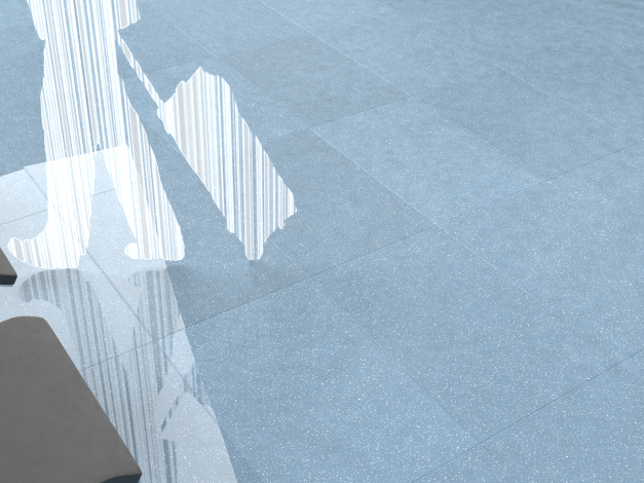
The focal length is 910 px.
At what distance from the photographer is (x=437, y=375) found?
2.37 metres

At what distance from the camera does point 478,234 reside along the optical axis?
2876 millimetres

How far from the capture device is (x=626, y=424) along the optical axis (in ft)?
7.41

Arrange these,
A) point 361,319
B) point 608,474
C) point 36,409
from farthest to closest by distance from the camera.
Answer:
point 361,319, point 608,474, point 36,409

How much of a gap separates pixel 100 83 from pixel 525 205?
1449 millimetres

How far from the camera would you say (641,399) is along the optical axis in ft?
7.63

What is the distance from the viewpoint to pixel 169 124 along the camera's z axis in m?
2.44

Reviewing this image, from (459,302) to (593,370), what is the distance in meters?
0.41

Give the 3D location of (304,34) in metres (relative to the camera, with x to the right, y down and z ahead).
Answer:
(-0.08, -0.94, 4.09)

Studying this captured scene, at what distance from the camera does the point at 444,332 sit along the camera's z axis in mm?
2507

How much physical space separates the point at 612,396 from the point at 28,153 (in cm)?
209

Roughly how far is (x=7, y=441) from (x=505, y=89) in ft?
8.58

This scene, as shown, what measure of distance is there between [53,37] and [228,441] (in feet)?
3.55

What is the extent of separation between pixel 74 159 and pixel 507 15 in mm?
2579

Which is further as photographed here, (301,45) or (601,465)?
(301,45)

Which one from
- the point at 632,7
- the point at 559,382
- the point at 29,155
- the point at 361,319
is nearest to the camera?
the point at 559,382

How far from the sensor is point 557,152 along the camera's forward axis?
3.30 meters

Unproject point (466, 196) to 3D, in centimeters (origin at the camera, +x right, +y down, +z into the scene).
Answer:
(49, -15, 305)

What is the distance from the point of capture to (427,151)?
3.28 m

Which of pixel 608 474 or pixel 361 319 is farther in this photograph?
pixel 361 319

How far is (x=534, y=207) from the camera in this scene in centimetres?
301

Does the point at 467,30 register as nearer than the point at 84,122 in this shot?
No

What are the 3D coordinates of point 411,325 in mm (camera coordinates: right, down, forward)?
(246, 229, 2527)
